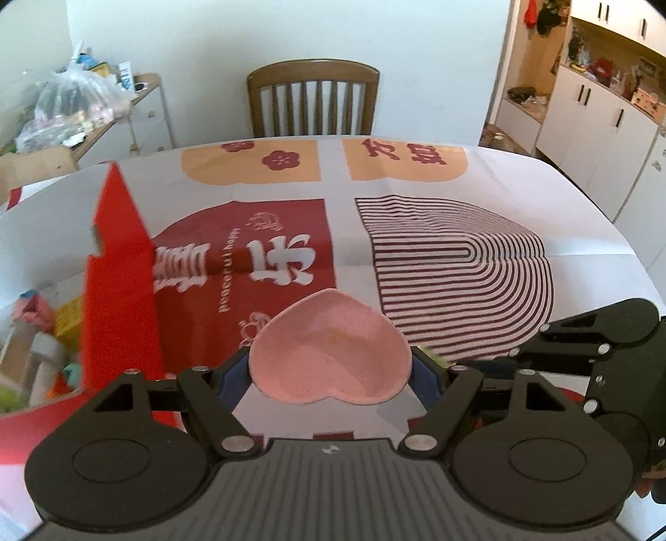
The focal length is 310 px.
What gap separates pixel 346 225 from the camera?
1.042 feet

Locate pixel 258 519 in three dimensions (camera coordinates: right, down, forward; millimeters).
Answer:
(-11, 38, 37)

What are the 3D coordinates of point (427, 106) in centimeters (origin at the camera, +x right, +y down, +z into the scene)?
(37.4, -65.6, 103.3)

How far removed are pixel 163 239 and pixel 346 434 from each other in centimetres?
26.3

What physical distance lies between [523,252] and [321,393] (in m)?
0.293

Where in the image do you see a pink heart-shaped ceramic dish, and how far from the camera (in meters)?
[329, 362], 0.143 meters

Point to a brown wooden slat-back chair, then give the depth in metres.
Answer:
(313, 98), 0.967 metres

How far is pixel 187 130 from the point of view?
38.31 inches

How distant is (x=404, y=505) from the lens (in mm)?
40

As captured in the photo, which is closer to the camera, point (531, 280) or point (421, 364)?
point (421, 364)

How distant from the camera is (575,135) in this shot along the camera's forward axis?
1.503 m

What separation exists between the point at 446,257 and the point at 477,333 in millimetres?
84

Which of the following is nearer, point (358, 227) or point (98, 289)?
point (98, 289)

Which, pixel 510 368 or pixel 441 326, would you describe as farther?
pixel 441 326

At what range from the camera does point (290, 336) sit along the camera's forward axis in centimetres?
14.9

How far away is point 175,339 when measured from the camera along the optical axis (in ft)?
0.735

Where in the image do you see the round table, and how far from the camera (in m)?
(562, 196), 0.411 m

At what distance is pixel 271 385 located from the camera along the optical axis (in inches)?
5.07

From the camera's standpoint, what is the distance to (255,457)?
54 millimetres

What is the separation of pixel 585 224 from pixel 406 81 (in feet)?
2.863
